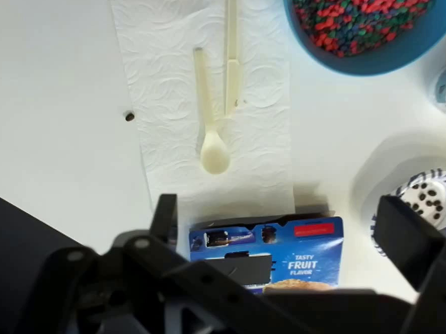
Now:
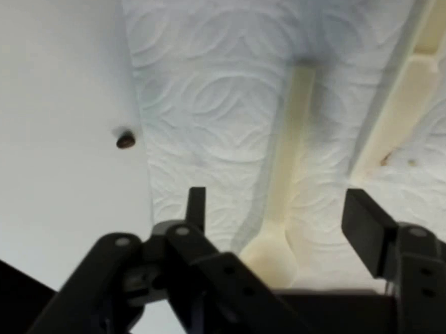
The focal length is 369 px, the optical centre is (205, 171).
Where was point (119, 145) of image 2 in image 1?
[126, 119]
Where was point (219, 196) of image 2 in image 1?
[172, 140]
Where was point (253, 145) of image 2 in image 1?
[183, 108]
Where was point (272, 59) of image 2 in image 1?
[182, 69]
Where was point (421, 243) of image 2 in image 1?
on the gripper
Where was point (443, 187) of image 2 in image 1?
[260, 110]
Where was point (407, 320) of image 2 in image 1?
on the gripper
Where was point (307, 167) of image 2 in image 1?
[207, 114]
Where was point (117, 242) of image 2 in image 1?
on the gripper
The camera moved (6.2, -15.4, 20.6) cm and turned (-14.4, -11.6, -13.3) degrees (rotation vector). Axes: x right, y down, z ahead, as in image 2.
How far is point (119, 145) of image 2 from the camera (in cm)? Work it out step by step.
Same point in image 1: (126, 119)
Lens distortion: small
With the camera's turn undone = (126, 119) rotated by (14.4, 11.6, 13.3) degrees = (225, 12)
Shift in y = 12 − 145 = -133 px
Pixels from centre = 12 − 171 = -159 px
Depth = (focal length × move down − pixels from centre × move ahead) / shift = (369 × (-15.4) − (-159) × 20.6) / (-133) = (-5682.6 − (-3275.4)) / (-133) = -2407.2 / (-133) = 18.1 cm
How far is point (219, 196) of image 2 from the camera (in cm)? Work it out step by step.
Same point in image 1: (172, 140)
Lens distortion: small
With the camera's turn undone = (172, 140) rotated by (14.4, 11.6, 13.3) degrees = (267, 44)
Shift in y = 44 − 196 = -152 px
Pixels from centre = 44 − 171 = -127 px
Depth = (focal length × move down − pixels from centre × move ahead) / shift = (369 × (-15.4) − (-127) × 20.6) / (-152) = (-5682.6 − (-2616.2)) / (-152) = -3066.4 / (-152) = 20.2 cm
